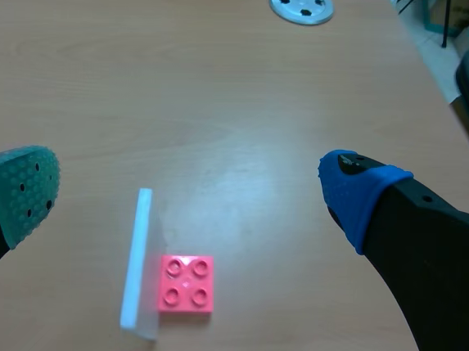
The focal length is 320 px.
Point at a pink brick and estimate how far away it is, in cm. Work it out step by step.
Position in the image: (187, 283)
Edge pixels: (184, 313), (187, 255)
Apparent size = √((187 - 184)² + (313 - 255)²) = 58 px
Physical size ≈ 3.4 cm
Depth = focal length · physical size / apparent size = 320 · 3.4 / 58 = 18.8 cm
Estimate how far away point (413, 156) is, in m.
0.278
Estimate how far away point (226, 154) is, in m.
0.262
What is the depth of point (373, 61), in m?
0.335
